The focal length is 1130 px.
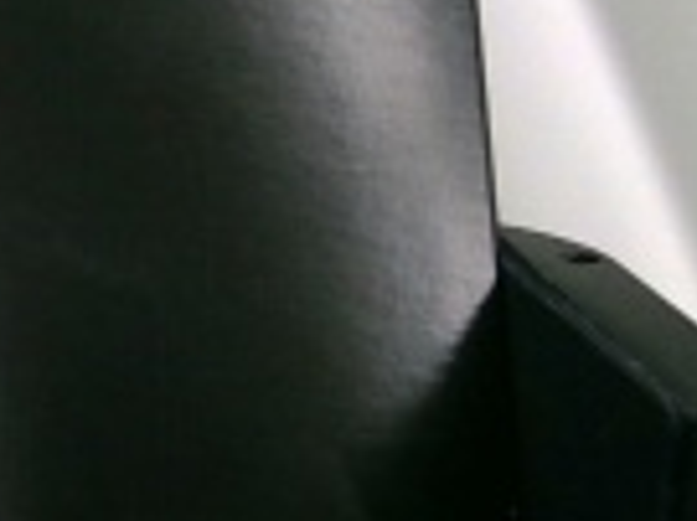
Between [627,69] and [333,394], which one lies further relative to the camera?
[627,69]

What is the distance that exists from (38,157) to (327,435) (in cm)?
3.2

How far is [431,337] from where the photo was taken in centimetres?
9.3

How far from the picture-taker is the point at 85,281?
87mm

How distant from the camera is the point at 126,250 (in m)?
0.088

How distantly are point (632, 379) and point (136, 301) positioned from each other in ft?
0.118

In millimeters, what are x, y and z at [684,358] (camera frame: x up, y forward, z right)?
(-7, 82, 22)

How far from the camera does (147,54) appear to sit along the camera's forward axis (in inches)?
3.62

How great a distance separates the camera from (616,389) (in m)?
0.081

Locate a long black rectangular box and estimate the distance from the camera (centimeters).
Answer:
(198, 131), 9.2 centimeters

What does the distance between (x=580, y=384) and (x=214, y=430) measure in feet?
0.088

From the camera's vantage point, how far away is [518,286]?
3.69 inches

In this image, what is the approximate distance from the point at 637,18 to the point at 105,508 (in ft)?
0.450

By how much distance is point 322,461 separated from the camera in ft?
0.290

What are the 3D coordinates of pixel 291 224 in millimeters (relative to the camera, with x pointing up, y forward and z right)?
(3, 92, -5)

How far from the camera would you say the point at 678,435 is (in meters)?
0.075

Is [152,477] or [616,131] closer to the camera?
[152,477]
